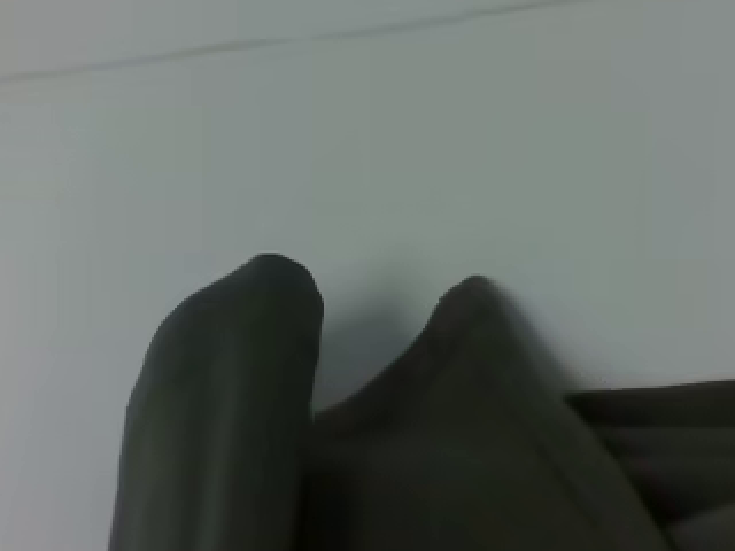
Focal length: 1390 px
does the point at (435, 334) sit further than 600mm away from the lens nope
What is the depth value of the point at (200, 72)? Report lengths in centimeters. It's roughly 47.7cm from the lens.
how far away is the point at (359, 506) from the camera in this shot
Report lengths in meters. Depth: 0.324m.
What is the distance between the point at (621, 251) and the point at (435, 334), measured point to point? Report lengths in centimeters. They're about 5.1cm apart.
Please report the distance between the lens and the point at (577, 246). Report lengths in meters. 0.343m, roughly.
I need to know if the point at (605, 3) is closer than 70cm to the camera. yep
